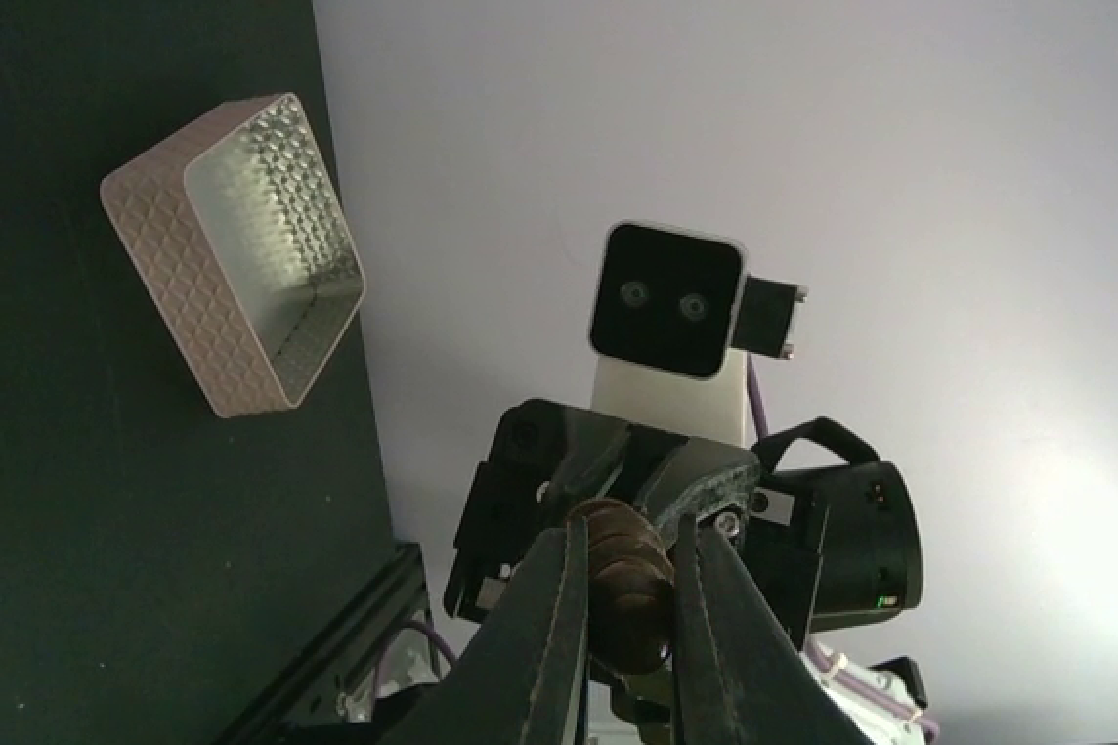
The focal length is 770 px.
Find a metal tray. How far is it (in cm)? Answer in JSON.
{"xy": [227, 218], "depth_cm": 54.0}
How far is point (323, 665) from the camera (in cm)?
57.2
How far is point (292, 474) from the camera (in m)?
0.581
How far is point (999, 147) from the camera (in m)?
0.743
